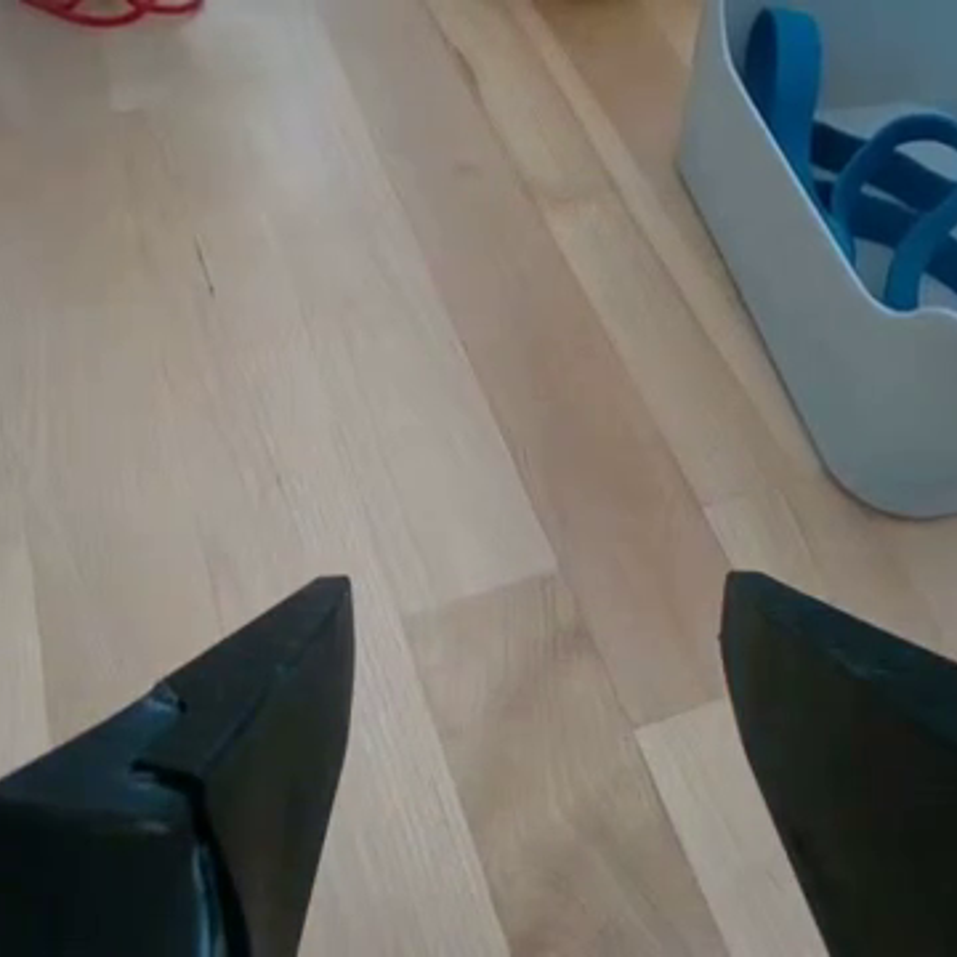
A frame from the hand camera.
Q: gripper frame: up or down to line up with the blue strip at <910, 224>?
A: It's up.
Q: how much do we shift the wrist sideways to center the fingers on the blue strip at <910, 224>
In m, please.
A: Maybe 0.152 metres to the right.
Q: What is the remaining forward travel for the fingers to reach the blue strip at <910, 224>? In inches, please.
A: 8.6 inches forward.
